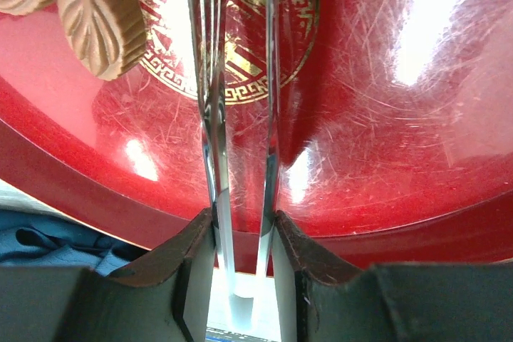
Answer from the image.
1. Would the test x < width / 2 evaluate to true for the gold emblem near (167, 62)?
yes
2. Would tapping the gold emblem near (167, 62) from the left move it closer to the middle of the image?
yes
